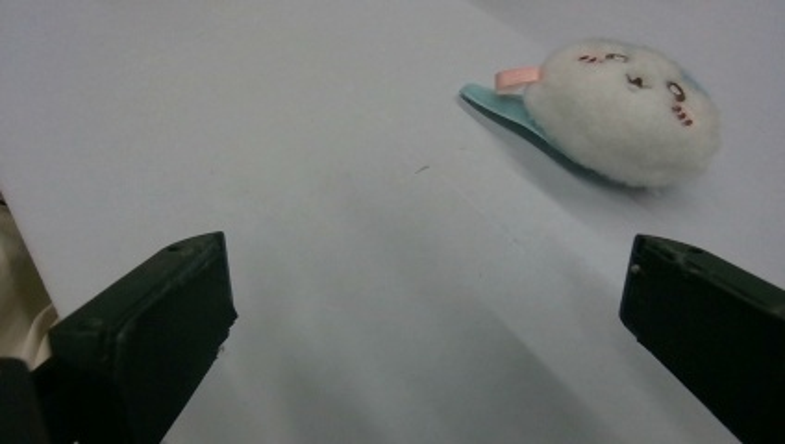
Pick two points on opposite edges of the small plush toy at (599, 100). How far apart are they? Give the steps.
Actual span ≈ 4.4 cm
Edges: (568, 156), (631, 45)
Span in the image = sqrt((631 - 568)^2 + (156 - 45)^2) = 128 px
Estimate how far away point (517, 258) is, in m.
0.132
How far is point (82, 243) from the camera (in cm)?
12.9
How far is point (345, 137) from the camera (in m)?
0.156
